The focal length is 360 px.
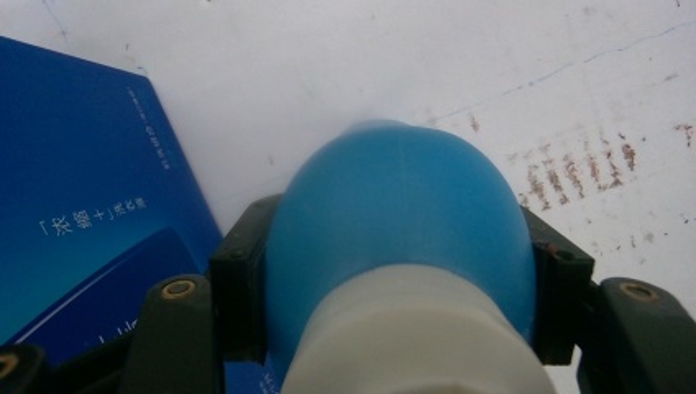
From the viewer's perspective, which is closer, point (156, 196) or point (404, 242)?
point (404, 242)

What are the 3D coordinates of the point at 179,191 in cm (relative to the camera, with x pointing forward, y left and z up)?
(20.4, 9.7, 0.4)

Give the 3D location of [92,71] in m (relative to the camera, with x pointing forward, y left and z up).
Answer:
(0.171, 0.124, 0.061)

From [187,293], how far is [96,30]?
22.1 centimetres

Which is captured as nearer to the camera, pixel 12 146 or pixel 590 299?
pixel 590 299

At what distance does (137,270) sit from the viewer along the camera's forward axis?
0.499 ft

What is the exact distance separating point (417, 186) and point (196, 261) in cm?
16.0

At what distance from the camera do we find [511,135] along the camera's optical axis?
21.3cm

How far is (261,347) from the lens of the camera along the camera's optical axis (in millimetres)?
77

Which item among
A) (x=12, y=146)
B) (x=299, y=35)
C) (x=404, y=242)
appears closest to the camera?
(x=404, y=242)

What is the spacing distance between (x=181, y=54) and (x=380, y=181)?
19.3 cm

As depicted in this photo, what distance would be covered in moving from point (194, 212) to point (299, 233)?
15.9 cm

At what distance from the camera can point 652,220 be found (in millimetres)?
221

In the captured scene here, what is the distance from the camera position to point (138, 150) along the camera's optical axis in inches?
7.20

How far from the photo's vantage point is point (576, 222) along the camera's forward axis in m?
0.222

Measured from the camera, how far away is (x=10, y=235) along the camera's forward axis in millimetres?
109

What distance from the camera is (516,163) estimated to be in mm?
216

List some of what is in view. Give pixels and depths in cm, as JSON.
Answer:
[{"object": "blue bottle", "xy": [398, 238], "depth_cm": 6.7}, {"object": "open box", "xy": [74, 214], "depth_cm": 13.3}]
